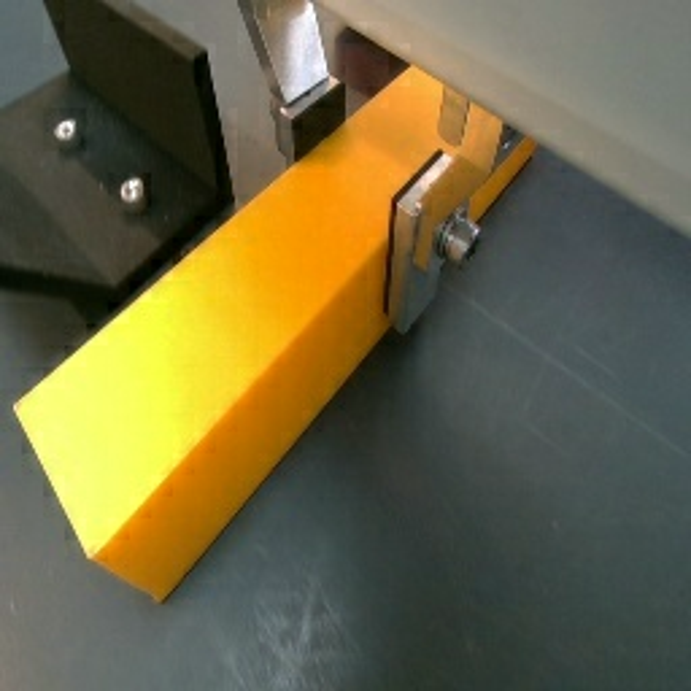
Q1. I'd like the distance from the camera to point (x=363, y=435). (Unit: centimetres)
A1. 13.2 centimetres

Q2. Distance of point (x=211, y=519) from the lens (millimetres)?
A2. 110 millimetres

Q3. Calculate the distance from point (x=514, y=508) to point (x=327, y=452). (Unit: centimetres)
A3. 5.6 centimetres

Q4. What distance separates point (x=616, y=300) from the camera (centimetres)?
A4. 15.5 centimetres

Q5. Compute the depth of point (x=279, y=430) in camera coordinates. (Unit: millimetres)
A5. 116 millimetres

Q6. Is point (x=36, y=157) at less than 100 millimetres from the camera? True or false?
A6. false

